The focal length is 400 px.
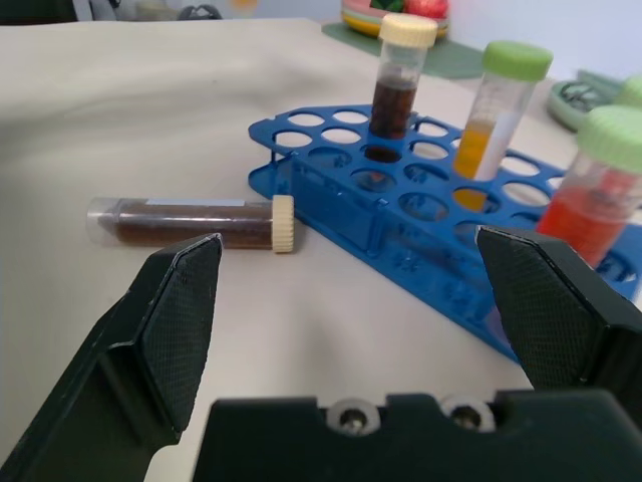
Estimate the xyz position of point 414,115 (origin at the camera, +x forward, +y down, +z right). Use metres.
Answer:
(0.299, -0.094, 0.074)

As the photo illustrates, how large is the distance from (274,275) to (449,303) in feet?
0.316

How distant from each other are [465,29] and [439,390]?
67.5 centimetres

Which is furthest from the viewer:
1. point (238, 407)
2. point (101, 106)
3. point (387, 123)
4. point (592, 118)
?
point (101, 106)

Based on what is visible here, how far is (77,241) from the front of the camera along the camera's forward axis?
0.756 feet

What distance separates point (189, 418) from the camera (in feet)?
0.246

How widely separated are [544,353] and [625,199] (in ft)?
0.333

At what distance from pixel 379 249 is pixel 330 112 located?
0.419 feet

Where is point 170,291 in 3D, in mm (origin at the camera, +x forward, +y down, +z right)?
(71, 9, -26)

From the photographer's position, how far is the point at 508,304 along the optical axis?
0.088 m

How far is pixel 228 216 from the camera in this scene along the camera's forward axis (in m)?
0.224

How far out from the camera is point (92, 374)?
5.6 centimetres

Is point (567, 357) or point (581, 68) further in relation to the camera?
point (581, 68)

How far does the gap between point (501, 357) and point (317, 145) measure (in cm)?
16.2

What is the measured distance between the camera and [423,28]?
229 millimetres

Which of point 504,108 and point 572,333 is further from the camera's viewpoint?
point 504,108

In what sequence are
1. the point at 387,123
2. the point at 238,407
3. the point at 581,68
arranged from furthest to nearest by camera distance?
the point at 581,68 → the point at 387,123 → the point at 238,407

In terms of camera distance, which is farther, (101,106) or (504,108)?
(101,106)

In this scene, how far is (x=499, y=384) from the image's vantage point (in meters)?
0.184

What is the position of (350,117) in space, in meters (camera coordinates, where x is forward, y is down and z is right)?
(0.378, -0.117, 0.032)

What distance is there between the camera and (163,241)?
22.5cm

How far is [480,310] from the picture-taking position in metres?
0.199
